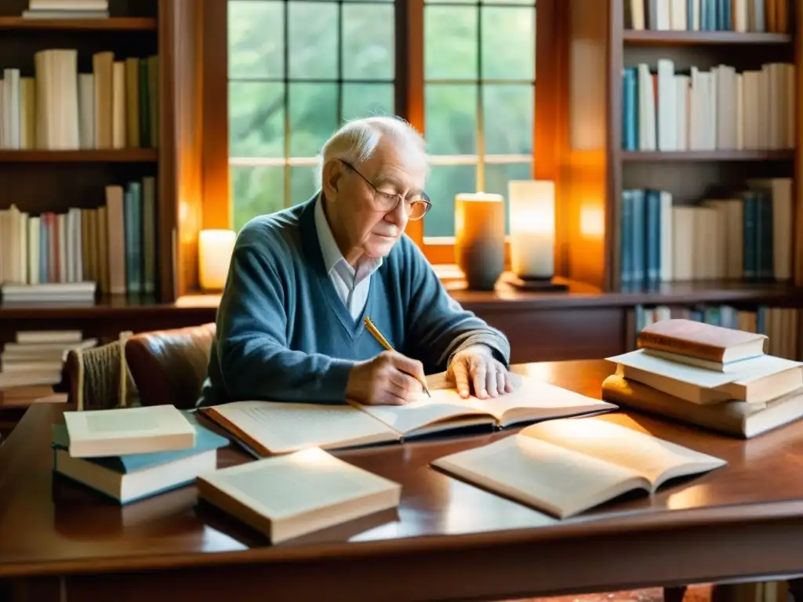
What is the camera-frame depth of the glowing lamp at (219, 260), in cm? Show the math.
Edge pixels: (216, 228), (216, 291)
Physical size across the view: about 20.4 cm
Apparent size = 291 - 228 = 63 px
Focal length: about 1050 px
Depth = focal length * physical size / apparent size = 1050 * 20.4 / 63 = 340.0 cm
